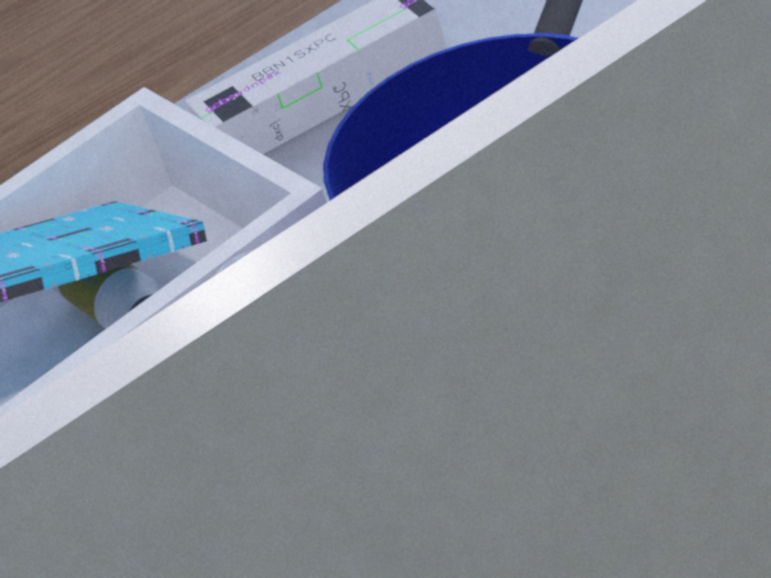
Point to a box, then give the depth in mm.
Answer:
[319,73], 1389 mm

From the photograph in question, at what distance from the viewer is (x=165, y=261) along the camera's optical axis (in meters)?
1.332

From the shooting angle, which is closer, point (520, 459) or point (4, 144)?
point (520, 459)

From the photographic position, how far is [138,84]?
300.6 centimetres

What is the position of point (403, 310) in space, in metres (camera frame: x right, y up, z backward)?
(0.006, -0.007, -0.654)

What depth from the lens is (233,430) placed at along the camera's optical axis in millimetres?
634

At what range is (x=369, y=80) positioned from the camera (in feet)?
4.637

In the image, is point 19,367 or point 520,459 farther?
point 19,367

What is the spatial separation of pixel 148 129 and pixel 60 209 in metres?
0.083

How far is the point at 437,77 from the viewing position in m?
1.244

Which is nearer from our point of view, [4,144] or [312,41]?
[312,41]

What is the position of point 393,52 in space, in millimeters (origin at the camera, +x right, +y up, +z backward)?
(6, 168, -1411)

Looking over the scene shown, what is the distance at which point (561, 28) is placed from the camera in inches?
48.30

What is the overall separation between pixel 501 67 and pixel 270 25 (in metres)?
1.827

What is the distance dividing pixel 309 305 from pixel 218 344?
0.111 ft

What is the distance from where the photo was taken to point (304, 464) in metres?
0.659

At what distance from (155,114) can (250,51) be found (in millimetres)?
1679

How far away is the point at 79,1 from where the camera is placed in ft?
10.606
